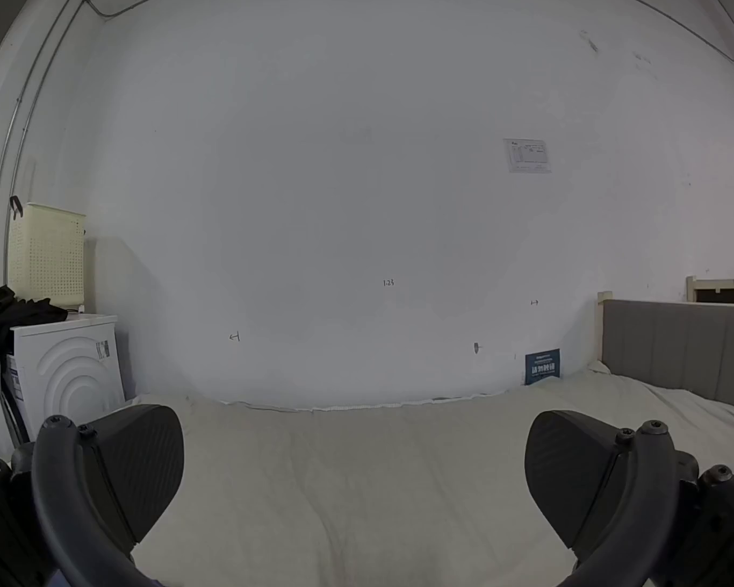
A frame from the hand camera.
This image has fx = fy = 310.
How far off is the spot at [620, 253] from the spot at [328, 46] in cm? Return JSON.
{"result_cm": 174.4}

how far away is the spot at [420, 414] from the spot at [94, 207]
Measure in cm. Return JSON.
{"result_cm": 191.6}

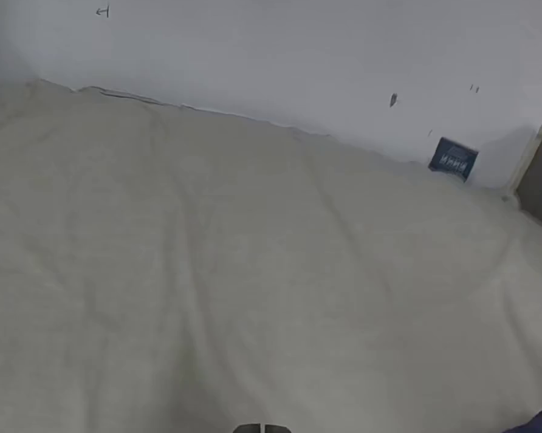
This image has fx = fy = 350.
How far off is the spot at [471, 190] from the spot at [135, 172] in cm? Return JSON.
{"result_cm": 102.8}

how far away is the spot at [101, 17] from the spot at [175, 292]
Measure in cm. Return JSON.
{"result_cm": 106.5}

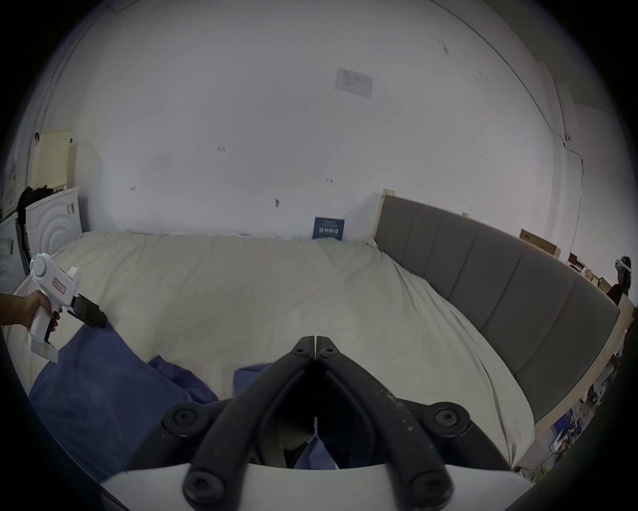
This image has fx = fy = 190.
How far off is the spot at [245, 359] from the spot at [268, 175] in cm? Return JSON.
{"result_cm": 89.7}

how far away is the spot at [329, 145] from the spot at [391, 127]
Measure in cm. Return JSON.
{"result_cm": 41.9}

